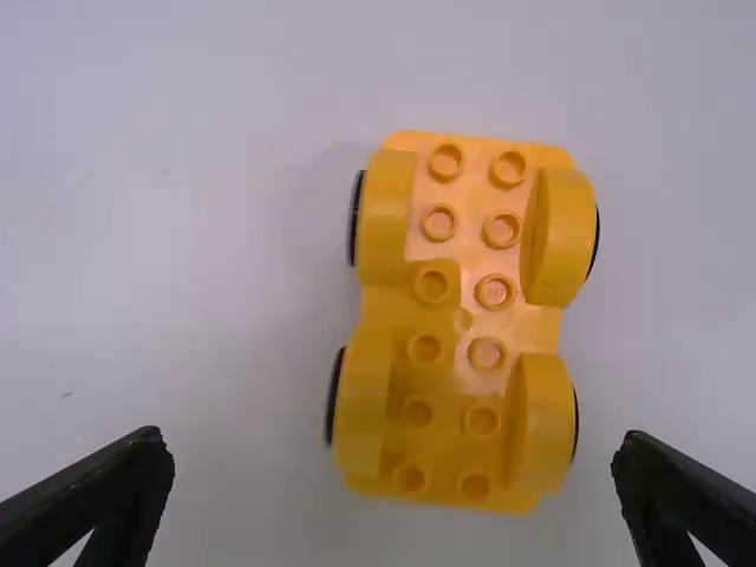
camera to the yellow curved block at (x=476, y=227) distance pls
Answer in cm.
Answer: 11.5
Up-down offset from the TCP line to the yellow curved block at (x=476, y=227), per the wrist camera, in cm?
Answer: up by 3.6
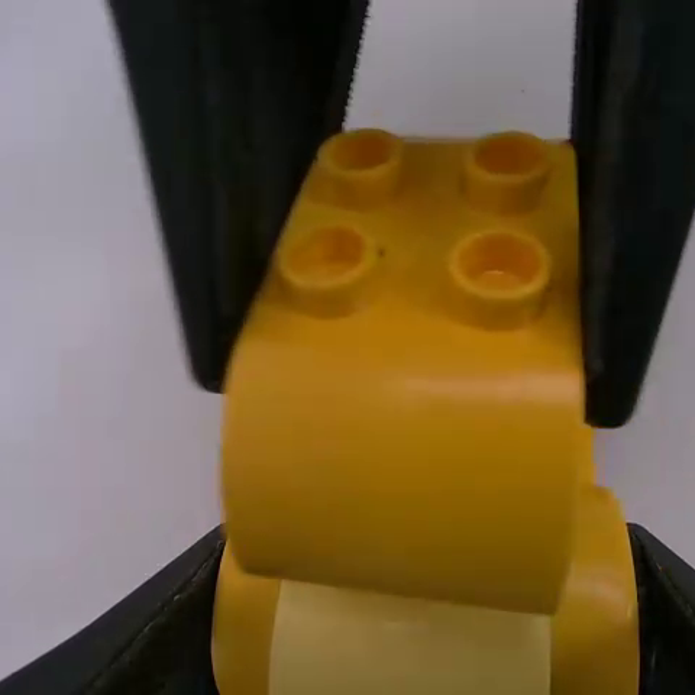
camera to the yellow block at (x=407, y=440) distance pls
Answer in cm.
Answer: 5.0
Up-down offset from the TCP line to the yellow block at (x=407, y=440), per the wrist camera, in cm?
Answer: up by 4.3
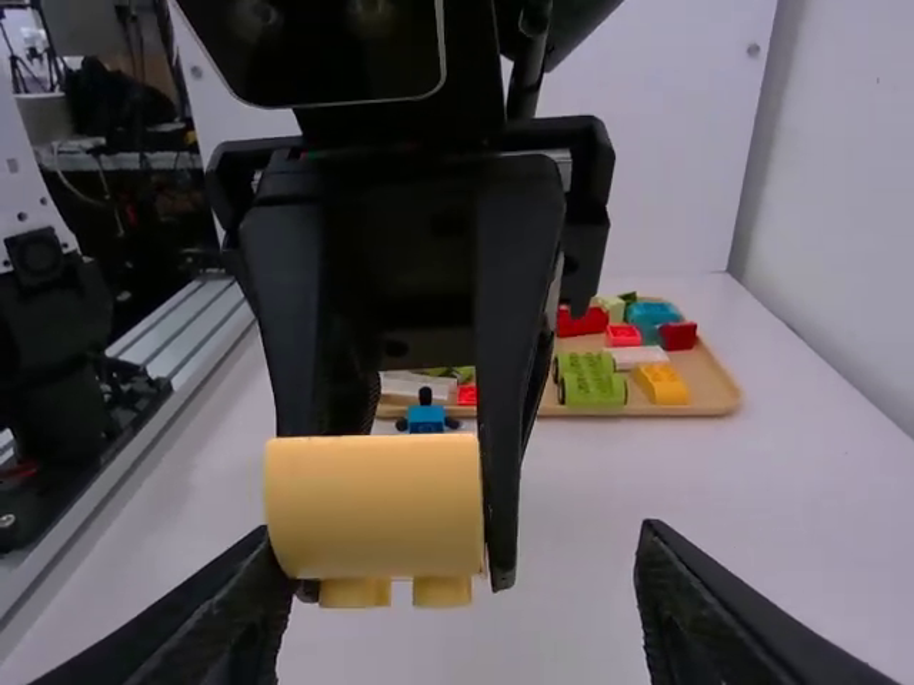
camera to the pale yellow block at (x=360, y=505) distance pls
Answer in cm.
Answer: 7.9
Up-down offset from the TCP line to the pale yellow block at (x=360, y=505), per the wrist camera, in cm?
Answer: up by 1.8
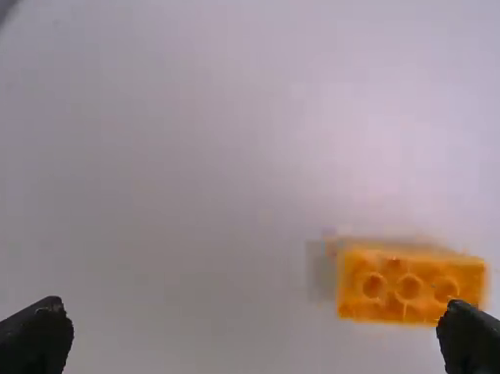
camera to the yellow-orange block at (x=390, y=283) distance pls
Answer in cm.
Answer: 17.1
